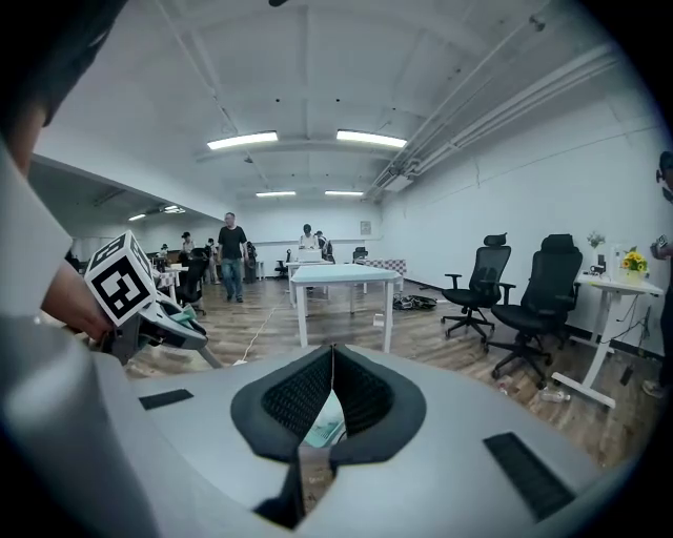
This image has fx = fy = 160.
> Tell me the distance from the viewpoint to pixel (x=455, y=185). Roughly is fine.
2.5 m
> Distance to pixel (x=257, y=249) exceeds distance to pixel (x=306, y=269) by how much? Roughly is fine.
3.8 m
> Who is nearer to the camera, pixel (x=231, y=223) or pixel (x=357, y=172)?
Pixel (x=231, y=223)
